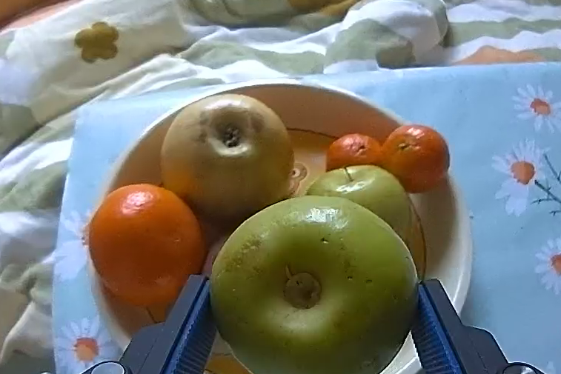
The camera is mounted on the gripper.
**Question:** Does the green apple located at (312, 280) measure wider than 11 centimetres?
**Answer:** no

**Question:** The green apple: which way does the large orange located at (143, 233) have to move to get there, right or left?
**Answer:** right

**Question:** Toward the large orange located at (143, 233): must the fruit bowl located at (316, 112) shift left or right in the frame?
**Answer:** left

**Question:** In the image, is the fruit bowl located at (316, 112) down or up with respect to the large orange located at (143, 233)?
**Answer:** up

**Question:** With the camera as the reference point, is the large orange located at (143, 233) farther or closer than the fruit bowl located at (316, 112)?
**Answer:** closer

